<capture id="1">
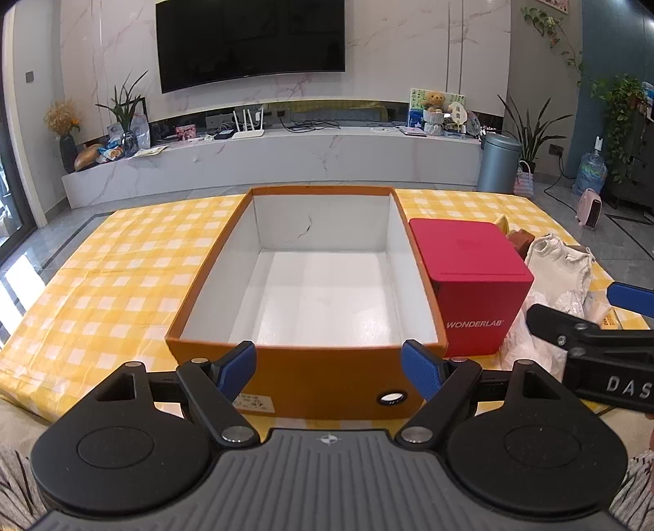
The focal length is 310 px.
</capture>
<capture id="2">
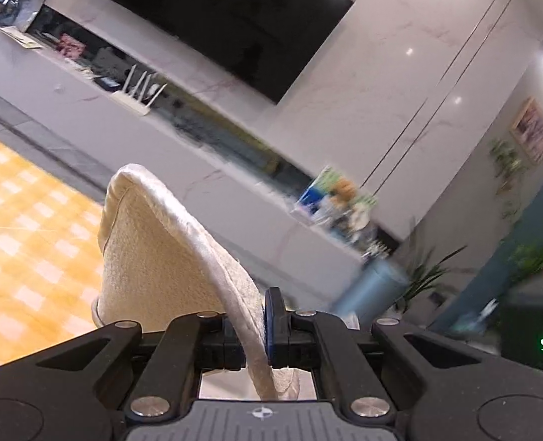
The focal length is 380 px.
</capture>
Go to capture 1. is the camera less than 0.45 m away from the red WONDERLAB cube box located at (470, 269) yes
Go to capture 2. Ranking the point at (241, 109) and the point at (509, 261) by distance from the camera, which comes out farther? The point at (509, 261) is the farther one.
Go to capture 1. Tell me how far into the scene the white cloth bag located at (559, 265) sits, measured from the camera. Roughly 0.37 m.
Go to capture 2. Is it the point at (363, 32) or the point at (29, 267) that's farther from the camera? Farther: the point at (363, 32)
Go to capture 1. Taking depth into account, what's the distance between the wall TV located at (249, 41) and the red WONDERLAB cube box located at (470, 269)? The distance is about 1.76 m.
